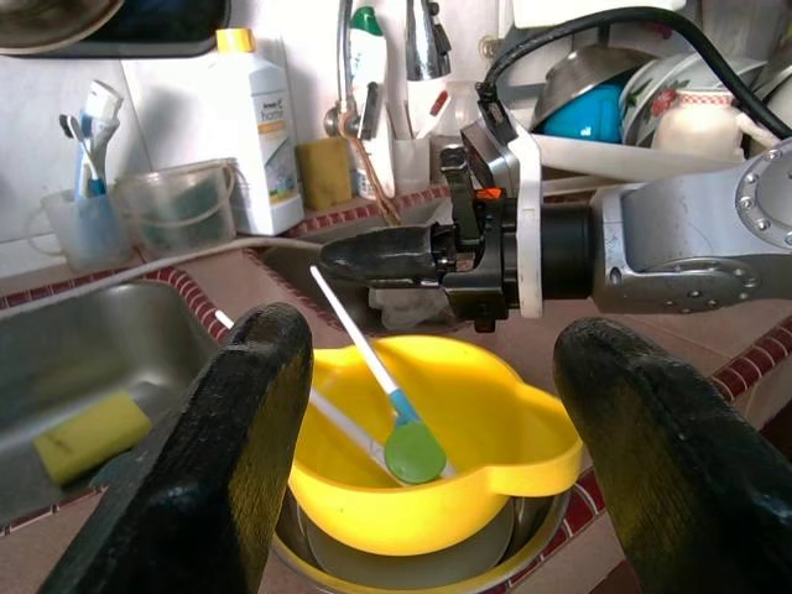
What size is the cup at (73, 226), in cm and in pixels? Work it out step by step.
Actual span ≈ 9.3 cm
Opposite edges: (62, 191), (88, 271)
Apparent span = sqrt((88 - 62)^2 + (271 - 191)^2) = 84 px
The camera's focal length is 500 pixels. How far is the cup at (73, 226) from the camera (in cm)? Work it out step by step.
Depth = focal length * actual span / apparent span = 500 * 9.3 / 84 = 55.4 cm
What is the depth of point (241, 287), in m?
0.486
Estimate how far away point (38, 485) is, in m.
0.481
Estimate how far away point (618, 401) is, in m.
0.078
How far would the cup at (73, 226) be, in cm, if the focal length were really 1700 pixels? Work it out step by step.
Depth = focal length * actual span / apparent span = 1700 * 9.3 / 84 = 188.2 cm
